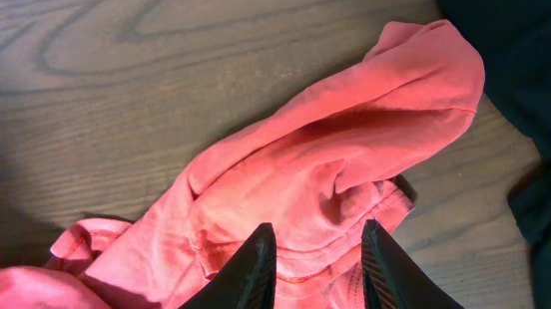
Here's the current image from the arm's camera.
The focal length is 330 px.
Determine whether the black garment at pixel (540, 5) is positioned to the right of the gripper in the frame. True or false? True.
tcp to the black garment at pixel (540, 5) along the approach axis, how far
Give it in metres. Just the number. 0.173
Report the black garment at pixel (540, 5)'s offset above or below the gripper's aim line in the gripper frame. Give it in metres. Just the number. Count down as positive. -0.056
